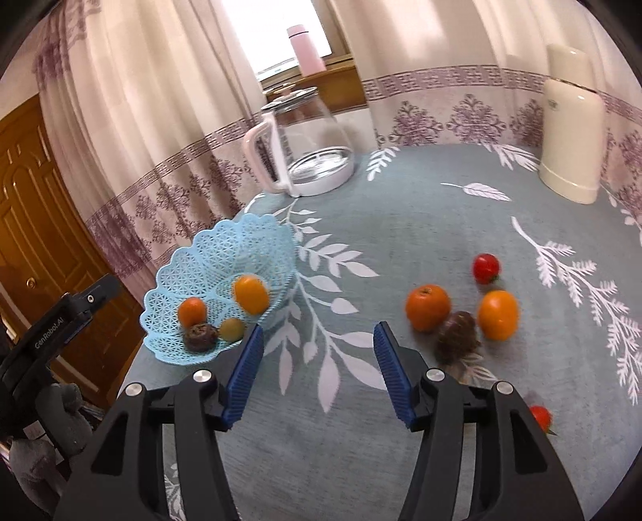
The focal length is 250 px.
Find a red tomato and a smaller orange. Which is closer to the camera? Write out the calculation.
Red tomato: pixel (486, 268), depth ~ 18.8 cm
Smaller orange: pixel (248, 290), depth ~ 25.0 cm
Compare the depths: 18.8 < 25.0
Answer: red tomato
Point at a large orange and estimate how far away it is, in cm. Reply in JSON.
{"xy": [426, 303], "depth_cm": 17.9}
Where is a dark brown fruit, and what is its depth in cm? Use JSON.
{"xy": [458, 335], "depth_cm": 14.5}
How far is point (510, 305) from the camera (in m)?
0.147
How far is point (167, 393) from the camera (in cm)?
6.7
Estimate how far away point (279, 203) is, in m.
0.466
